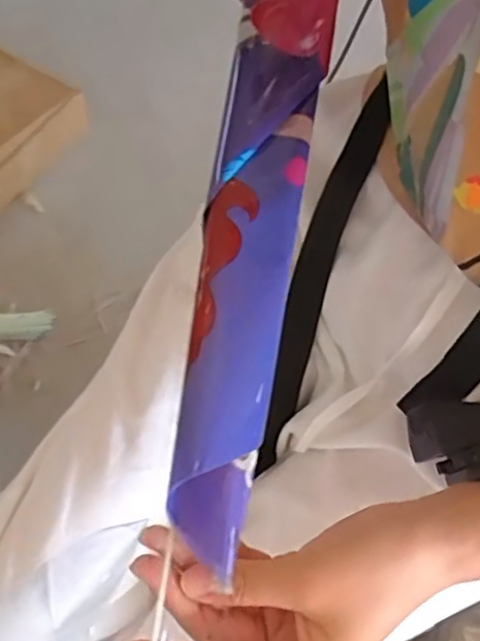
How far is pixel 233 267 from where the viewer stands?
0.29m

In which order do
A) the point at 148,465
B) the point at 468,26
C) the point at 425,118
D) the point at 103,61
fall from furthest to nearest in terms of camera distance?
the point at 103,61 > the point at 148,465 > the point at 425,118 > the point at 468,26

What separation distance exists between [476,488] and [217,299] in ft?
0.53

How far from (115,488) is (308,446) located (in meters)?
0.14

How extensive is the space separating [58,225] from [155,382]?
79.7 centimetres

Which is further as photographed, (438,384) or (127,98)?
(127,98)

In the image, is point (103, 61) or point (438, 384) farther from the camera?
point (103, 61)

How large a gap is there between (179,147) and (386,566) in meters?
0.98

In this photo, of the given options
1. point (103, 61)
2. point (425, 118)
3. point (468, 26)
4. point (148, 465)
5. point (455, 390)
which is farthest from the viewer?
point (103, 61)

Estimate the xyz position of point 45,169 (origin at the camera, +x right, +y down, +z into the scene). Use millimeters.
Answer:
(-346, -268, 1170)

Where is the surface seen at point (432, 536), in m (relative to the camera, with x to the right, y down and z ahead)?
(0.086, 0.096, 0.283)

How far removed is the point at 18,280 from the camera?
1101mm

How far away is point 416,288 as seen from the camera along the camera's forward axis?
14.82 inches

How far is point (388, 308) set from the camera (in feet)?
1.26

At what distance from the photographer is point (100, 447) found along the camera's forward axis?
17.53 inches

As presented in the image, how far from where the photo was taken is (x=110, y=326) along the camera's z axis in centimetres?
105.1

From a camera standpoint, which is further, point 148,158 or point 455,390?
point 148,158

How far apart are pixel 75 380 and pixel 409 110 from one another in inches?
33.70

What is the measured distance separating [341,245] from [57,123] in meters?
0.89

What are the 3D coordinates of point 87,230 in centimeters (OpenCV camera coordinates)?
(-26.3, -15.4, 112.7)

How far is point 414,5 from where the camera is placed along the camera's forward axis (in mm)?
272

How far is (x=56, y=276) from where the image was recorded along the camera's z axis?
109.4 cm

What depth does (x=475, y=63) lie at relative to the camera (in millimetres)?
274
